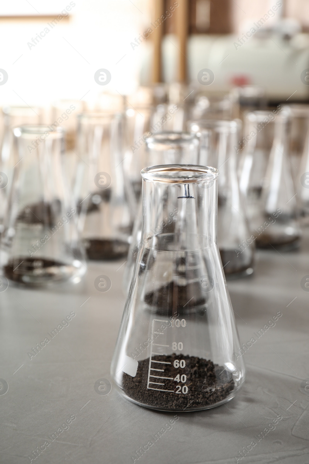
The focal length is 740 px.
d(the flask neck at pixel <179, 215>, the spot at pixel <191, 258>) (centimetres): 2.4
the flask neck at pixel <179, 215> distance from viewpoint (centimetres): 37.5
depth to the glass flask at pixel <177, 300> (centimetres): 36.1
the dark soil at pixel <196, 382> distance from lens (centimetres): 36.1
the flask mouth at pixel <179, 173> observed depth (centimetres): 37.0
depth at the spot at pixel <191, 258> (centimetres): 36.5
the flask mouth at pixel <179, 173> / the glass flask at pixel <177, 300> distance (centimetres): 6.3
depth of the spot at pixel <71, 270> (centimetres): 51.9
